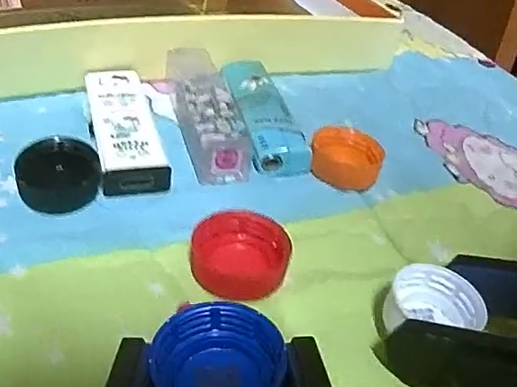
When you look at this photo, can you tell me which of the two, the red cap @ 239,254 or the blue cap @ 219,359, is positioned farther away from the camera that took it?
the red cap
How wide is the orange cap @ 344,156, so I know how far to open the claw in inches?
1.1 inches
The orange cap @ 344,156 — depth in inches?
8.4 inches
